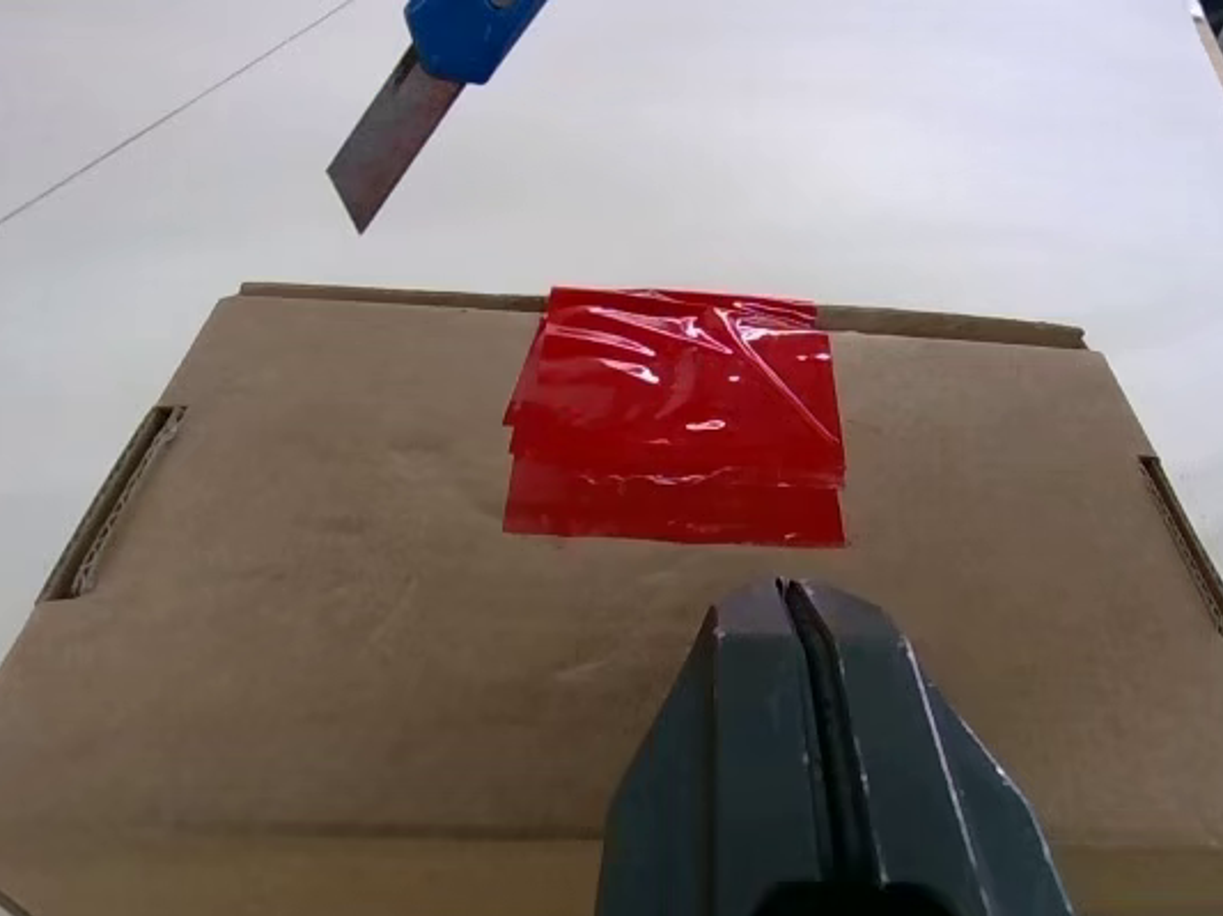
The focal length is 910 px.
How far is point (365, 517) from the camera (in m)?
0.117
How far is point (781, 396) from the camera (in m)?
0.141
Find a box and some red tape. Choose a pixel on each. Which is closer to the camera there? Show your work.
Box: pixel (317, 722), depth ≈ 9.5 cm
Red tape: pixel (673, 414), depth ≈ 13.5 cm
Depths: 9.5 < 13.5
Closer to the camera: box
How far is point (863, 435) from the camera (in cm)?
13.6
